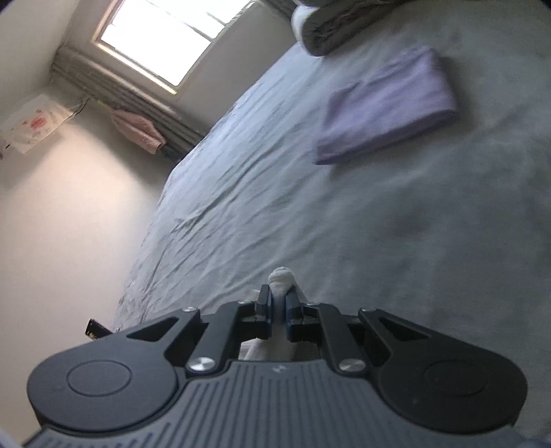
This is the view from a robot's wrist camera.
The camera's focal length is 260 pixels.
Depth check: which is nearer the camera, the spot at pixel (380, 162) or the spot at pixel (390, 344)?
the spot at pixel (390, 344)
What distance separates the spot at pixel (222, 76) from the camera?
220.0 cm
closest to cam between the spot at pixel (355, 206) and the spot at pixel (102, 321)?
the spot at pixel (355, 206)
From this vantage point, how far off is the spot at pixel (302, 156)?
39.3 cm
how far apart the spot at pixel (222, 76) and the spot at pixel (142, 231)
169.3 cm
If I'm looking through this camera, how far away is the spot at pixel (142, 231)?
209.7 cm
